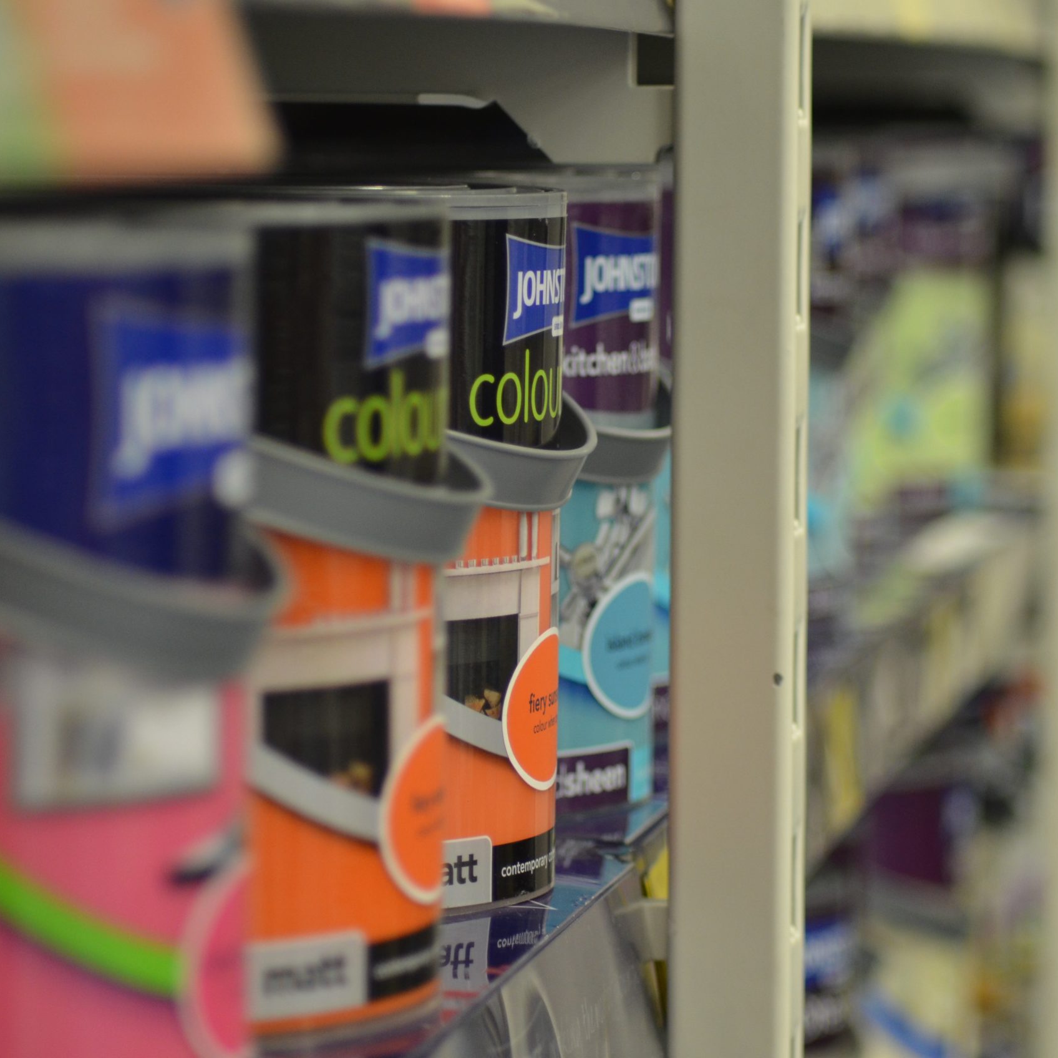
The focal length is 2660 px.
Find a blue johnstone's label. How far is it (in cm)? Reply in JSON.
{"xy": [607, 644], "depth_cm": 83.2}
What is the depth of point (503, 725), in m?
0.73
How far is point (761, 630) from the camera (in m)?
0.82
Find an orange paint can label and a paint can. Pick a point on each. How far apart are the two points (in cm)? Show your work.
Orange paint can label: pixel (347, 793), depth: about 60.1 cm
Paint can: pixel (354, 609), depth: about 59.6 cm
Offset in the image plane: about 4.2 cm
Depth offset = 60.1 - 59.6 = 0.5 cm
Total distance = sqrt(offset in the image plane^2 + depth offset^2) = sqrt(4.2^2 + 0.5^2) = 4.2 cm
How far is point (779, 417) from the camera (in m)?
0.81
